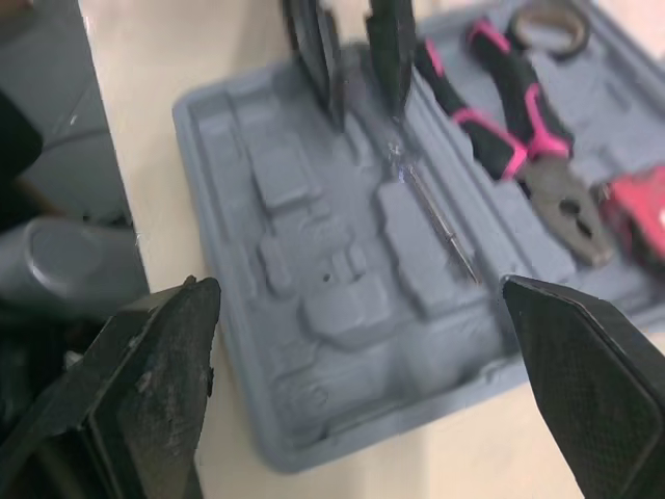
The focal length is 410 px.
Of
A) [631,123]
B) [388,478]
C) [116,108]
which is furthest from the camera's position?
[116,108]

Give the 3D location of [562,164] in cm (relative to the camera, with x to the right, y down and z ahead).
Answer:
(10.8, -4.1, 18.7)

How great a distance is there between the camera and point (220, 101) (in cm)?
22.6

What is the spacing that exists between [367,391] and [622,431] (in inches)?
4.51

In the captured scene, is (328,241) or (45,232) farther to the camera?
(45,232)

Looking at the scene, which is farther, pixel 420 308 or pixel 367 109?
pixel 367 109

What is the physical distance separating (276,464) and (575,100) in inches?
9.46

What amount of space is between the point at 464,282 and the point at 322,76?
0.370ft

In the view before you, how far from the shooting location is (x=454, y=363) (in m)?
0.168

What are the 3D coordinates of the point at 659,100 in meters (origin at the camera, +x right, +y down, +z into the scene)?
(0.179, -0.083, 0.216)

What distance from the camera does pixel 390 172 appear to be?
199 mm

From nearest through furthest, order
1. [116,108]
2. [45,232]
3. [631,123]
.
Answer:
[631,123], [116,108], [45,232]

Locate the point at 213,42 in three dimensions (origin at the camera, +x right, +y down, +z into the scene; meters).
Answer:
(-0.084, -0.151, 0.286)

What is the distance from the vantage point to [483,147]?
19.3cm

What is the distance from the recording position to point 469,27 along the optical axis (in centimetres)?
23.6

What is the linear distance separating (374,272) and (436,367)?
4.8 centimetres

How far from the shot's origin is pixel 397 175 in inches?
7.71

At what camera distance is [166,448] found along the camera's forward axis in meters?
0.065

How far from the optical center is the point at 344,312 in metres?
0.171

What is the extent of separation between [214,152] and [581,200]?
0.185 metres

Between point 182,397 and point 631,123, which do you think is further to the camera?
point 631,123

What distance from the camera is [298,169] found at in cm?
20.7

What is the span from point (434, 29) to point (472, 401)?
0.668 ft
